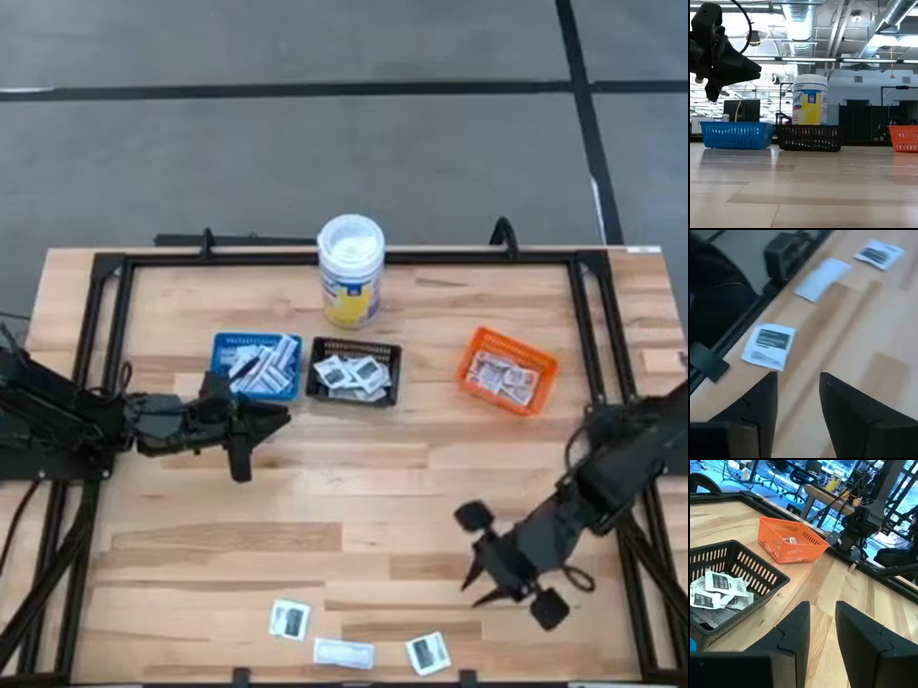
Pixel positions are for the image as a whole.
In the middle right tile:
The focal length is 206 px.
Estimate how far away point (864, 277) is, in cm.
28.0
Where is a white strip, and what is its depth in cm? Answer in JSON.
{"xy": [823, 278], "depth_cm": 28.8}
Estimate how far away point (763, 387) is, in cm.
8.4
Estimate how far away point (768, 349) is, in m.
0.239
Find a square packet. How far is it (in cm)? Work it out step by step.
Location: (769, 346)
Opposite edges: (748, 338), (789, 351)
Span in pixels = sqrt((789 - 748)**2 + (351 - 338)**2) = 43 px
True span ~ 5.3 cm
Depth = focal length * true span / span in pixels = 206 * 5.3 / 43 = 25.4 cm
